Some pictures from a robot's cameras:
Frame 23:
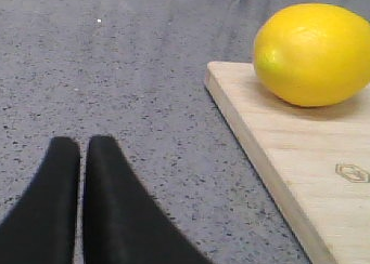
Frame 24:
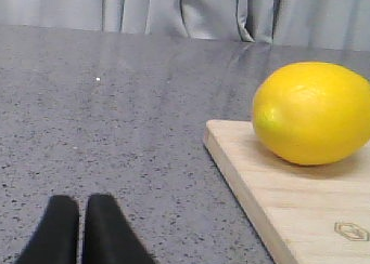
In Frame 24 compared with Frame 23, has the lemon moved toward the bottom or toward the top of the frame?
toward the bottom
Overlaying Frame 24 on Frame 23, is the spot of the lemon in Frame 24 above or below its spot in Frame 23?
below
